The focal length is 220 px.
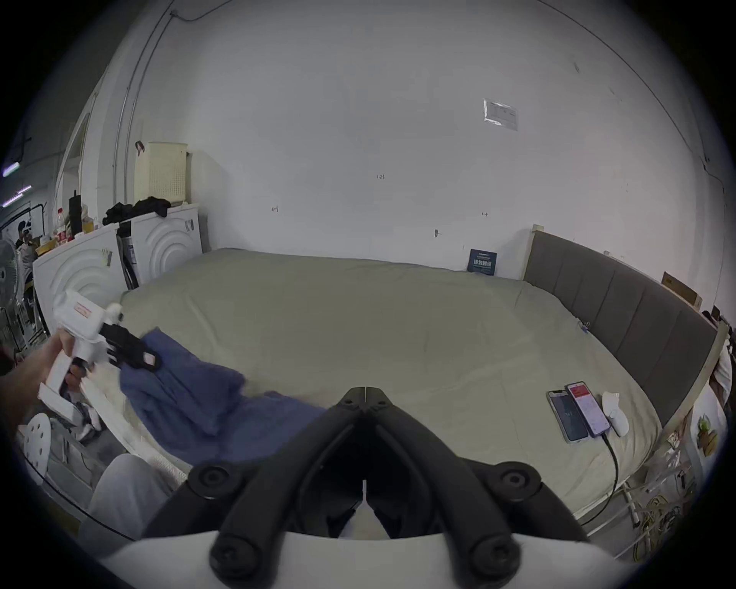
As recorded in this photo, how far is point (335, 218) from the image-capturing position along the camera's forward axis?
3.925 feet

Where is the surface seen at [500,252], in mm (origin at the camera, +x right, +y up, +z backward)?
(793, 254, -1144)

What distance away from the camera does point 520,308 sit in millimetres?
712

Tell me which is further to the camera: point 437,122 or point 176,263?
point 176,263

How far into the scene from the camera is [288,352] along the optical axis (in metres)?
0.463

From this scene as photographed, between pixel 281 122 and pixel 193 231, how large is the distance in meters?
0.923

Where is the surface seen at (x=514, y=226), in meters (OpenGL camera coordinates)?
(0.868, 0.411, -1.067)

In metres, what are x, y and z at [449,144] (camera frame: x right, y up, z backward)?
(0.443, 0.818, -0.951)

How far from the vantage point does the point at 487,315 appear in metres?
0.665

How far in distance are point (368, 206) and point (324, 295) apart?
0.660 m

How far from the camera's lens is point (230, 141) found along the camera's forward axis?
1045mm

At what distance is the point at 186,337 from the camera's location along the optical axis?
44.2 cm

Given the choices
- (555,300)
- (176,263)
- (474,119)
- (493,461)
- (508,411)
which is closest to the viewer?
(493,461)

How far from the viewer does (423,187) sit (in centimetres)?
107.1

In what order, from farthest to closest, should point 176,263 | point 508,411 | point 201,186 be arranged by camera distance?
point 201,186 → point 176,263 → point 508,411

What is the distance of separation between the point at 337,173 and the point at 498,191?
0.925 m

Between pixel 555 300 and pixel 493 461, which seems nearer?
pixel 493 461

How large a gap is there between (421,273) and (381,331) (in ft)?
1.831

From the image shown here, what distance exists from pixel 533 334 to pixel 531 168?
3.417ft

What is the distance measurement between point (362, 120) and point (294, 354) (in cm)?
121.1

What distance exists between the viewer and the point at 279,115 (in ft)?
3.174

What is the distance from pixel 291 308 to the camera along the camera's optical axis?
25.24 inches
